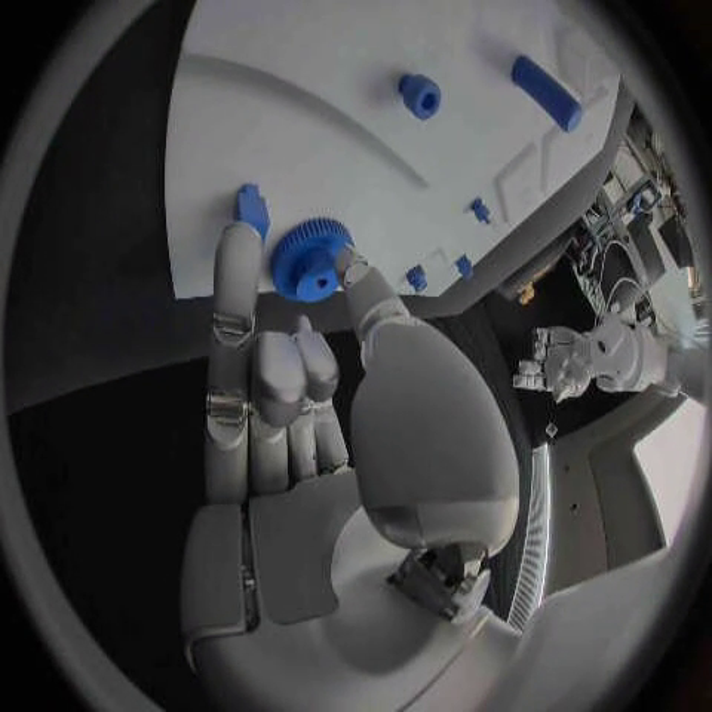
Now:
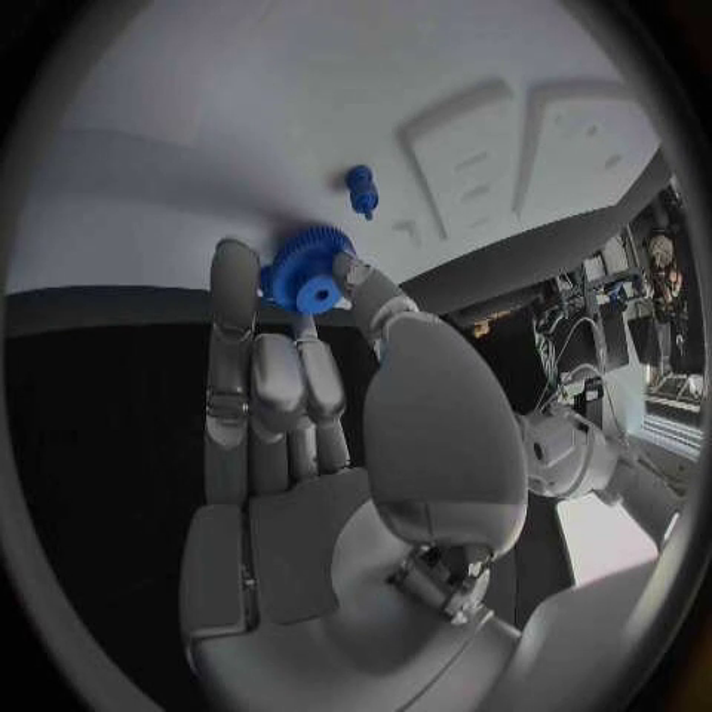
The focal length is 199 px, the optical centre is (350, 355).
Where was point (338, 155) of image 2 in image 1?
[472, 194]
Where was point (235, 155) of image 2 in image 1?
[437, 197]
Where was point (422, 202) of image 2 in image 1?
[497, 206]
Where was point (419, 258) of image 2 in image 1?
[490, 240]
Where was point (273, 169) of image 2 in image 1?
[447, 204]
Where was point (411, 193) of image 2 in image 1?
[493, 203]
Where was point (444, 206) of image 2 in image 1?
[509, 205]
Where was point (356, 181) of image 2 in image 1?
[479, 205]
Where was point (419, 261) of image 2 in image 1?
[489, 242]
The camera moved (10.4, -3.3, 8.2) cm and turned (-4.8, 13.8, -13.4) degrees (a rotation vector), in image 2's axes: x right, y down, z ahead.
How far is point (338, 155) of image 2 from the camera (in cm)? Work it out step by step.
Match in image 1: (472, 194)
Lens distortion: too large to triangulate
Estimated depth ≈ 7.0 cm
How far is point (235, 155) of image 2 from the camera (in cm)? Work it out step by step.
Match in image 1: (437, 197)
Lens distortion: too large to triangulate
Estimated depth ≈ 5.5 cm
